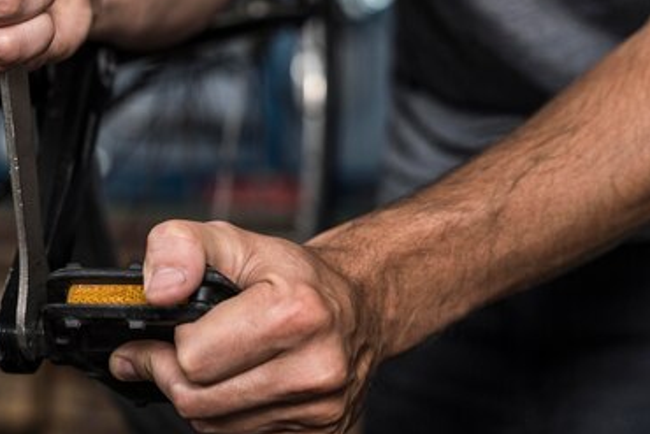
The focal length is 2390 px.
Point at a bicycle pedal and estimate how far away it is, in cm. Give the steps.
Position in the image: (116, 318)
Opposite edges: (44, 329), (238, 290)
Span in the image = sqrt((238 - 44)^2 + (329 - 290)^2) = 198 px
Physical span: about 9.0 cm
Distance from the camera = focal length * physical span / span in the image = 2390 * 9.0 / 198 = 108.6 cm
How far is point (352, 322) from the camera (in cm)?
107.5
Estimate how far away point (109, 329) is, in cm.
109.0
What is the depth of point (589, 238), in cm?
117.5
